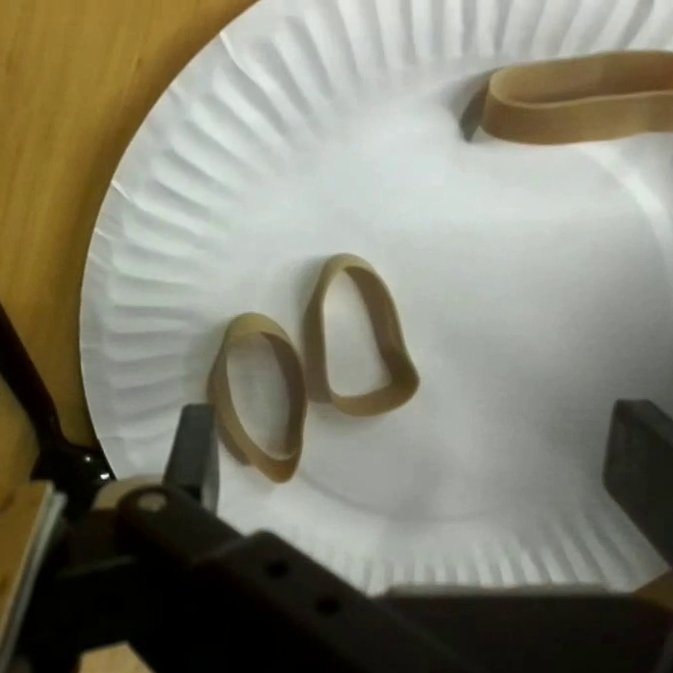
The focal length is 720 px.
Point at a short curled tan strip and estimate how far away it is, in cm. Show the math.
Location: (621, 94)
Endpoints: (595, 55), (603, 140)
Size in the image = √((603 - 595)² + (140 - 55)²) = 85 px
Physical size ≈ 2.3 cm
Depth = focal length × physical size / size in the image = 720 × 2.3 / 85 = 19.5 cm
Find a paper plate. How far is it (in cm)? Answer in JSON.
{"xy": [625, 268], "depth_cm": 21.9}
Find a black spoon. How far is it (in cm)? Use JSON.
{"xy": [72, 464], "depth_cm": 23.2}
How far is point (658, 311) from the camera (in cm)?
22.4
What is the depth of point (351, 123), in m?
0.199
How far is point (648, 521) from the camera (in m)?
0.145
